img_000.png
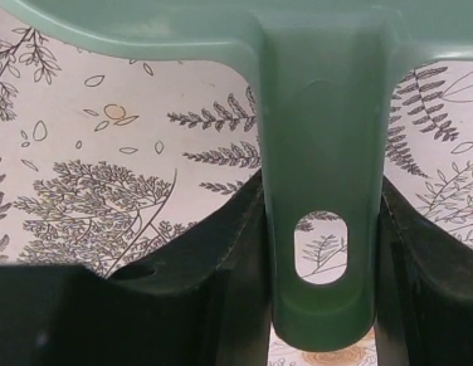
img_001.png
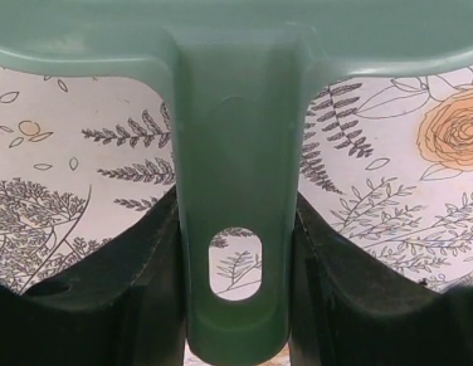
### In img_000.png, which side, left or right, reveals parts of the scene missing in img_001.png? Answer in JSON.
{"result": "left"}

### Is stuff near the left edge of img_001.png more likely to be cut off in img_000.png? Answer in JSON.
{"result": "no"}

